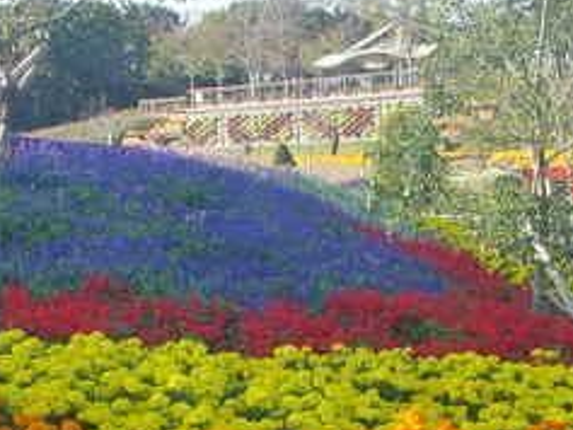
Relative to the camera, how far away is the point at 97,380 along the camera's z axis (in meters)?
6.49

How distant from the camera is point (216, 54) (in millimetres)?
59751

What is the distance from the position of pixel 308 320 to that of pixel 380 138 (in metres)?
6.63

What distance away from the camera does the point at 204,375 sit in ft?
21.6

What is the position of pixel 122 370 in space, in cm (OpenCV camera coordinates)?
(-79, 75, 655)

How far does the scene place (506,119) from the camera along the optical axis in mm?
10776

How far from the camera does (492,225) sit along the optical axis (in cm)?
1056

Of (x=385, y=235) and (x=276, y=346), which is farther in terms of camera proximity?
(x=385, y=235)

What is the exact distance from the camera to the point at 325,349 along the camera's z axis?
821cm

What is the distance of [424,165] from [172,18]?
11.7 ft

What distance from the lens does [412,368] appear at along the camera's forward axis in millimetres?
7293

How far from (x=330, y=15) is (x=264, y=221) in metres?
54.1

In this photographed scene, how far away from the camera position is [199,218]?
12581 mm

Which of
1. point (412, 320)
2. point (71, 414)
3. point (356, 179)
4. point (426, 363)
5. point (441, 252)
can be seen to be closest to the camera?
point (71, 414)

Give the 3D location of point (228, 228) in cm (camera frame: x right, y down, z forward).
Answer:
(-52, 12, 1221)

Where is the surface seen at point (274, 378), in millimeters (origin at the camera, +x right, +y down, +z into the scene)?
(-59, 801, 6713)

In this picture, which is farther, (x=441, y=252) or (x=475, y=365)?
(x=441, y=252)

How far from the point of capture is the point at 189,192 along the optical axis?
13810 mm

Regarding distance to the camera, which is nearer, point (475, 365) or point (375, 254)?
point (475, 365)

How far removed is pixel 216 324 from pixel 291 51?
5312cm

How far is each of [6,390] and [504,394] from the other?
252 centimetres

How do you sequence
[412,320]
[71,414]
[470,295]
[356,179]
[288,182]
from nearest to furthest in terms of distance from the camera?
[71,414] → [412,320] → [470,295] → [288,182] → [356,179]

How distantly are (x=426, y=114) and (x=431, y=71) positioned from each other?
43 cm
